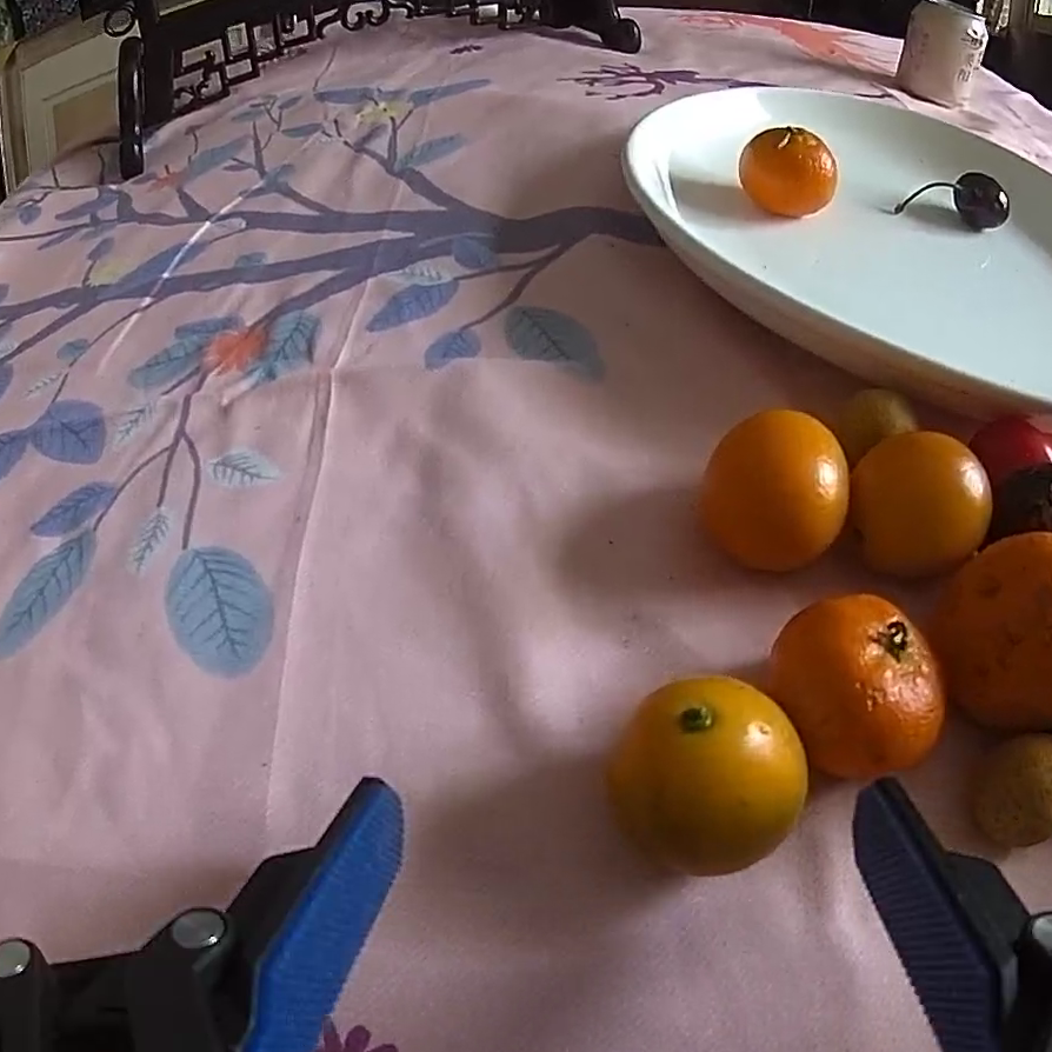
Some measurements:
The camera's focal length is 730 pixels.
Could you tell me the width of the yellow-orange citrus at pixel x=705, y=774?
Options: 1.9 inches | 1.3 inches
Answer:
1.3 inches
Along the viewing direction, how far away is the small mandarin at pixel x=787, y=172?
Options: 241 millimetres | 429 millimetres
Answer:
241 millimetres
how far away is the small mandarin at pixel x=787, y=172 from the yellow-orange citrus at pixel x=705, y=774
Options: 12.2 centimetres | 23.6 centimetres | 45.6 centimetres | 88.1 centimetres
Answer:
23.6 centimetres
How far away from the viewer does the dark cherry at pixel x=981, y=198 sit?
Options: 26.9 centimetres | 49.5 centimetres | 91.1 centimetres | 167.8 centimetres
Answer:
26.9 centimetres
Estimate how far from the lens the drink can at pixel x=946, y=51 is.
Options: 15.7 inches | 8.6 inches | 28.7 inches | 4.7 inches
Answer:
15.7 inches
